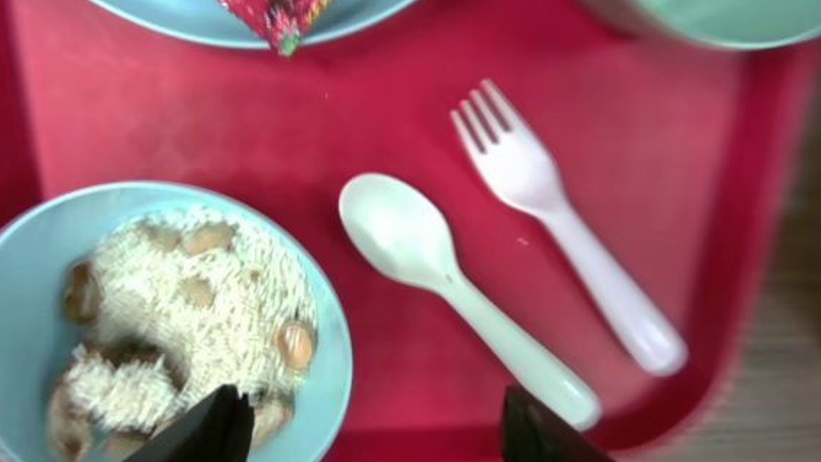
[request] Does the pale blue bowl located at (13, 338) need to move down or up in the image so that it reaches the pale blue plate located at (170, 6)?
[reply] up
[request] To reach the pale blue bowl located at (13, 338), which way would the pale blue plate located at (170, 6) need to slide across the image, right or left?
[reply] left
